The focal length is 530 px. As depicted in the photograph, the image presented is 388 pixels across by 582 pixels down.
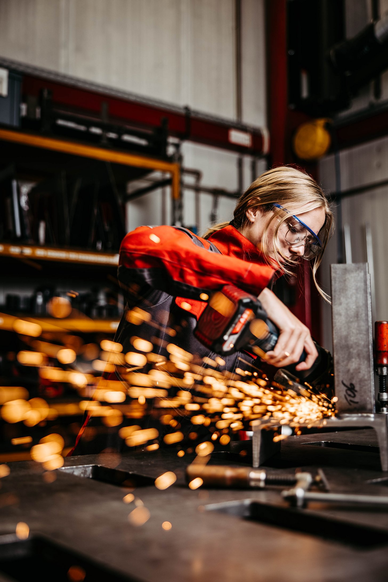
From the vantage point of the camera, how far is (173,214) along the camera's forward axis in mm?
3484

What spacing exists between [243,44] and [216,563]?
182 inches

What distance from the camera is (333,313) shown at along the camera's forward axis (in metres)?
1.07

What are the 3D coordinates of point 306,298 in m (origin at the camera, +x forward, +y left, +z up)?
(3.79, -0.80, -0.06)

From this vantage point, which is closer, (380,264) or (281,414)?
(281,414)

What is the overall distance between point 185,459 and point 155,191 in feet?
9.81

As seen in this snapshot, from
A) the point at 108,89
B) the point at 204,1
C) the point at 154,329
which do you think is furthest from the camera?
the point at 204,1

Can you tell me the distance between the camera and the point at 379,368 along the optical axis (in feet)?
4.30

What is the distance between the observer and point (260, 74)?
4.64 metres

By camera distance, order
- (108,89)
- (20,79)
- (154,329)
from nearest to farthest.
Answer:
(154,329), (20,79), (108,89)

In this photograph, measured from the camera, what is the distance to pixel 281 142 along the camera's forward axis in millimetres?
4398

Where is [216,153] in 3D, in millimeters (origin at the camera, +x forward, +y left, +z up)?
(4355, -185, 1133)

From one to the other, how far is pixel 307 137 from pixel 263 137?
17.8 inches

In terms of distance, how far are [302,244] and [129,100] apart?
97.3 inches

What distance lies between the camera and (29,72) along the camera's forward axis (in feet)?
10.8

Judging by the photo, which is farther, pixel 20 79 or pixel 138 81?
pixel 138 81

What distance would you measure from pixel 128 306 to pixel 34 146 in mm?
1667

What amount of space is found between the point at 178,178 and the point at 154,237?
7.20ft

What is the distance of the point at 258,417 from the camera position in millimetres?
1680

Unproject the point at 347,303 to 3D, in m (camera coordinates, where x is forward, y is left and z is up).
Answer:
(1.07, -0.31, -0.03)

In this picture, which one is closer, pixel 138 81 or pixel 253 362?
pixel 253 362

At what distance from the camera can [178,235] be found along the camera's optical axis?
4.09 feet

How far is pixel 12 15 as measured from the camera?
3.35 meters
